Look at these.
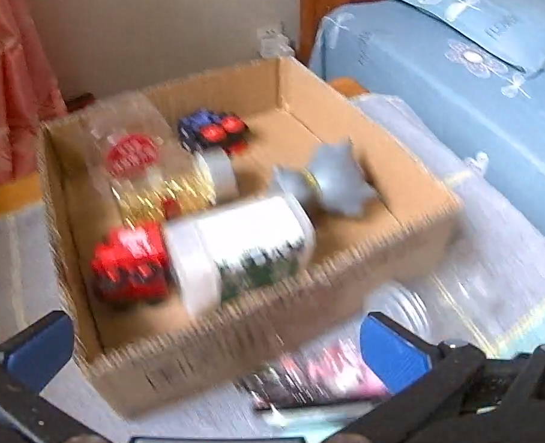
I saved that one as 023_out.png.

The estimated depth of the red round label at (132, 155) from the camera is 34 centimeters.
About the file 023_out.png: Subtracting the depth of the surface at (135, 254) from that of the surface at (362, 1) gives 76 centimeters.
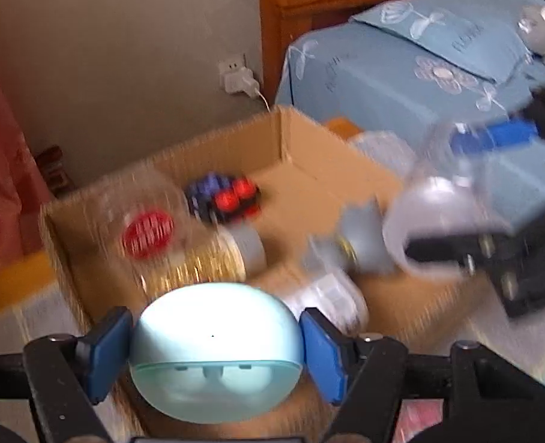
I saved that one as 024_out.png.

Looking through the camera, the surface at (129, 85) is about 106 centimeters away.
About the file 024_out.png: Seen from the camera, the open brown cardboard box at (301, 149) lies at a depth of 43 centimeters.
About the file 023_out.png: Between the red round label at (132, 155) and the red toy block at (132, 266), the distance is 11 centimeters.
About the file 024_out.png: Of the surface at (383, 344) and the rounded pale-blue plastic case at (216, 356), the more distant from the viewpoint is the rounded pale-blue plastic case at (216, 356).
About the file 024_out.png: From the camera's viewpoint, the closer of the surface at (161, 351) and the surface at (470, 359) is the surface at (470, 359).
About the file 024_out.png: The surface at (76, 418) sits 7 centimeters from the camera.
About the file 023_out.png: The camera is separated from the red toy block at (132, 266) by 28 centimeters.
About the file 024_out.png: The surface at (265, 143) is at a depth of 43 centimeters.
